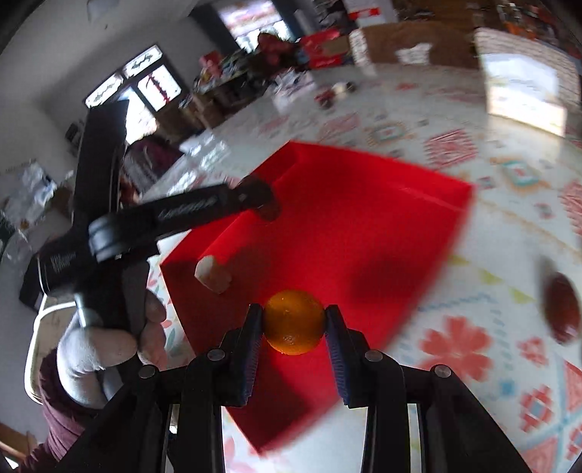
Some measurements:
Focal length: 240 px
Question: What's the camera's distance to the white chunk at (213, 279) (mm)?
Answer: Approximately 206 mm.

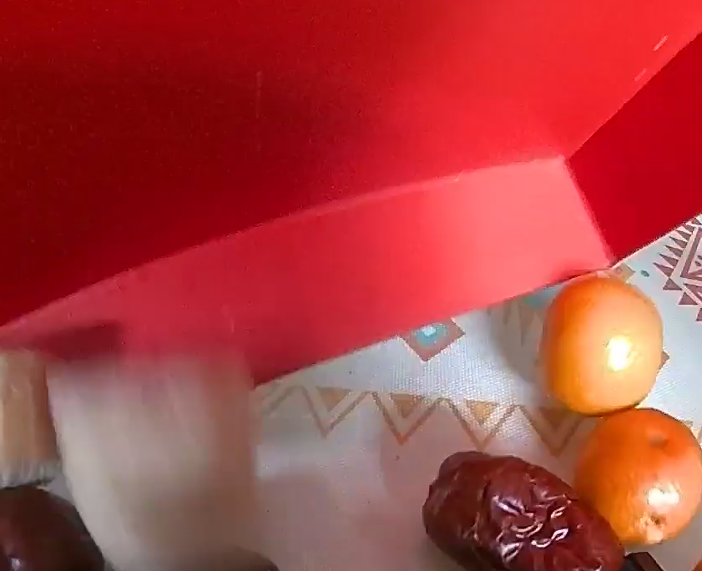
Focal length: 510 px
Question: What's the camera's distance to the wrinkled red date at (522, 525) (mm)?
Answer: Approximately 87 mm.

